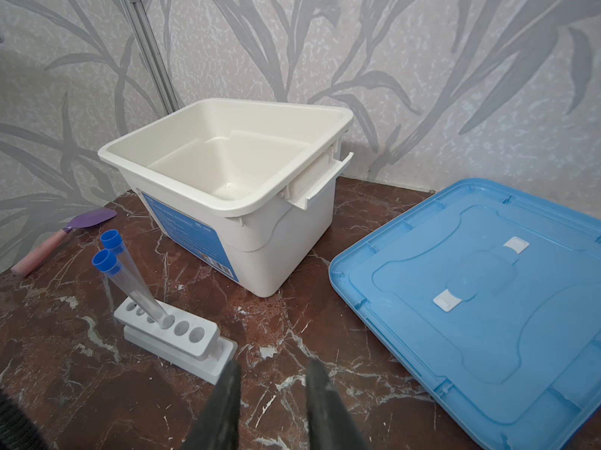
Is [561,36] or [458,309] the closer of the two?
[458,309]

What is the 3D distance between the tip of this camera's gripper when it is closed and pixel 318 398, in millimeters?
26

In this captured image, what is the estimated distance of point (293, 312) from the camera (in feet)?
1.096

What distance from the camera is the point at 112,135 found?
0.619 meters

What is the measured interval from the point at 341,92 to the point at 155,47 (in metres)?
0.527

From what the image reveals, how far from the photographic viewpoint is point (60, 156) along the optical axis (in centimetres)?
53.4

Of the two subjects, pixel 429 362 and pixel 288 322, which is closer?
pixel 429 362

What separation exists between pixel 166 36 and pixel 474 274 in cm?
79.6

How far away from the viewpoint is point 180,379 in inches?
11.03

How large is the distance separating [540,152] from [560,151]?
19 millimetres

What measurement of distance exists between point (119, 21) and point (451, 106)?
0.755 m

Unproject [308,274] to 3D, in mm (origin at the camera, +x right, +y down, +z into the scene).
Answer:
(9, 69, 377)

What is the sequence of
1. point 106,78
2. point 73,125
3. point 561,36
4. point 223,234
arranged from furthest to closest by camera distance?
point 106,78
point 73,125
point 561,36
point 223,234

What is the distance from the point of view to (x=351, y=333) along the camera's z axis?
0.311 metres

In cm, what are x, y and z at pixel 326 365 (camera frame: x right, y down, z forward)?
(2.7, 14.6, 28.5)

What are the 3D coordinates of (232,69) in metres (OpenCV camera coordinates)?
(-0.162, -0.341, 0.582)

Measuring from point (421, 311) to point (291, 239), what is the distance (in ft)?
0.564

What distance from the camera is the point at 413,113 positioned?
1.536ft

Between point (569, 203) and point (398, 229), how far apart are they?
0.260 metres

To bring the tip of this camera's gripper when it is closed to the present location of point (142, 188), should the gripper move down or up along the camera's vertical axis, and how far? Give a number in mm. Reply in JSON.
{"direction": "up", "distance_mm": 101}

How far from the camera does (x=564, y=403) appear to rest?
251 millimetres

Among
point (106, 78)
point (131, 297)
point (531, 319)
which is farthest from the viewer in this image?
point (106, 78)

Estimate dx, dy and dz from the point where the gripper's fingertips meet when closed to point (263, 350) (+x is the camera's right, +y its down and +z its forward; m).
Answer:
(-0.033, 0.090, 0.207)

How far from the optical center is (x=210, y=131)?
0.505 metres

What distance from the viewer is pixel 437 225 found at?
1.372 ft

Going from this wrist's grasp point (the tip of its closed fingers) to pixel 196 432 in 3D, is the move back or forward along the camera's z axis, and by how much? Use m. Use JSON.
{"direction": "back", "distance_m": 0.034}
